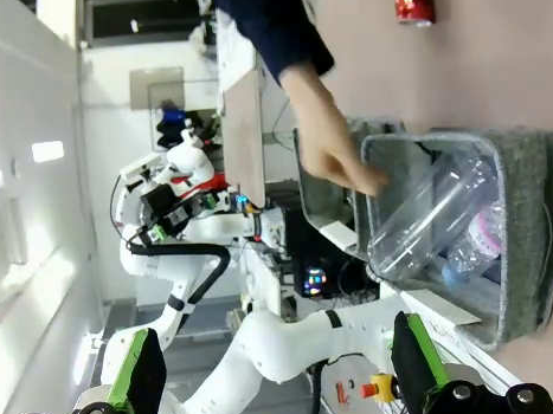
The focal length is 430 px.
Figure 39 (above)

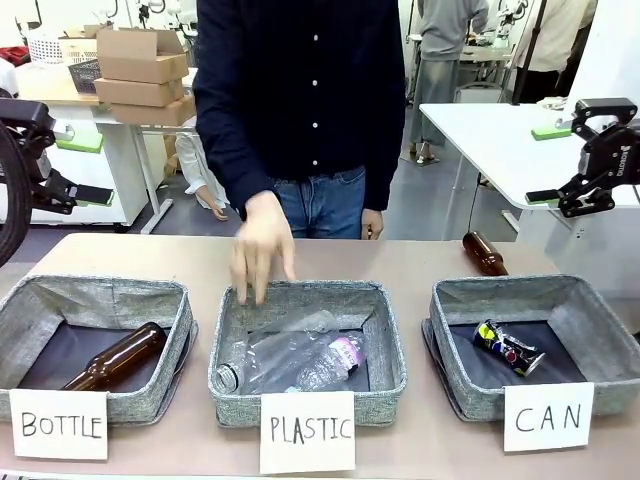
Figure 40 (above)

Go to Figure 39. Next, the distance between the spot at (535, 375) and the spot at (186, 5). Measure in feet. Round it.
18
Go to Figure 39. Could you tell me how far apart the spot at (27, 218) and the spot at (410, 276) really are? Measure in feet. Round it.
11
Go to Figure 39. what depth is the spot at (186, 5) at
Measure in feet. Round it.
16
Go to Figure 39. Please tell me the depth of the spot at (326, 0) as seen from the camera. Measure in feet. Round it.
3
